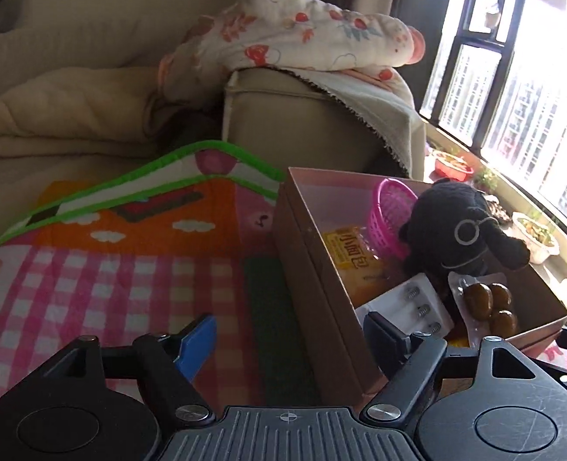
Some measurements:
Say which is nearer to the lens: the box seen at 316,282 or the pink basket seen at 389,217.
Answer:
the box
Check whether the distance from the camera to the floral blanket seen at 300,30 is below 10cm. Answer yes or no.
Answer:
no
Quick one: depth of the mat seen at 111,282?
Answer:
about 22.0cm
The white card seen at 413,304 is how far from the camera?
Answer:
about 20.3cm
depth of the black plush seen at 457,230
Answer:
about 20.7cm
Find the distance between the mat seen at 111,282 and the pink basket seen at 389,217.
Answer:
about 22.5cm
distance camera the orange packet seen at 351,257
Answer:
about 24.6cm
